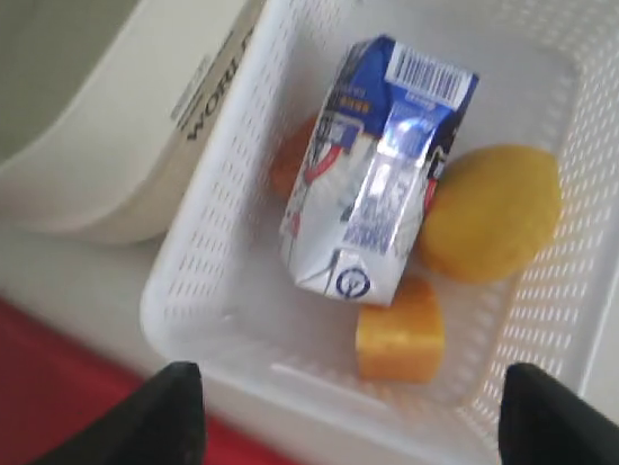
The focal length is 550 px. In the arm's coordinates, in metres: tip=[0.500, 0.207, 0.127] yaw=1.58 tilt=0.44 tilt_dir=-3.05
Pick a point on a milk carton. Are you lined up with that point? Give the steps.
Milk carton: at (376, 169)
Spot straight below the gripper: (359, 354)
Offset right in the image ~ 0.005 m
Offset up in the image ~ 0.070 m
Image right, in the arm's axes = (cos(yaw), sin(yaw)) = (cos(1.58), sin(1.58)) = (-0.009, 1.000)
Image up, in the arm's axes = (-sin(yaw), cos(yaw)) = (-1.000, -0.009)
Move = offset right * image right + offset up * image up = 0.005 * (-0.009, 1.000) + 0.070 * (-1.000, -0.009) = (-0.070, 0.004) m
Goal = tip + move = (0.500, 0.207) + (-0.070, 0.004) = (0.430, 0.211) m
Length of the move = sqrt((-0.070)**2 + 0.004**2) = 0.070 m
Lined up (within 0.02 m)? 0.070 >= 0.02, so no
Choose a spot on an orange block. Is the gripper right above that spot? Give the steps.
Orange block: at (398, 331)
Spot straight below the gripper: (359, 354)
Offset right in the image ~ 0.014 m
Offset up in the image ~ 0.009 m
Image right, in the arm's axes = (cos(yaw), sin(yaw)) = (cos(1.58), sin(1.58)) = (-0.009, 1.000)
Image up, in the arm's axes = (-sin(yaw), cos(yaw)) = (-1.000, -0.009)
Move = offset right * image right + offset up * image up = 0.014 * (-0.009, 1.000) + 0.009 * (-1.000, -0.009) = (-0.009, 0.014) m
Goal = tip + move = (0.500, 0.207) + (-0.009, 0.014) = (0.491, 0.221) m
Length of the move = sqrt((-0.009)**2 + 0.014**2) = 0.017 m
Lined up (within 0.02 m)? 0.017 < 0.02, so yes
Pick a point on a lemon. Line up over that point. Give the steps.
Lemon: at (490, 213)
Spot straight below the gripper: (359, 354)
Offset right in the image ~ 0.052 m
Offset up in the image ~ 0.057 m
Image right, in the arm's axes = (cos(yaw), sin(yaw)) = (cos(1.58), sin(1.58)) = (-0.009, 1.000)
Image up, in the arm's axes = (-sin(yaw), cos(yaw)) = (-1.000, -0.009)
Move = offset right * image right + offset up * image up = 0.052 * (-0.009, 1.000) + 0.057 * (-1.000, -0.009) = (-0.057, 0.051) m
Goal = tip + move = (0.500, 0.207) + (-0.057, 0.051) = (0.443, 0.258) m
Length of the move = sqrt((-0.057)**2 + 0.051**2) = 0.076 m
Lined up before the move (within 0.02 m)? 0.076 >= 0.02, so no
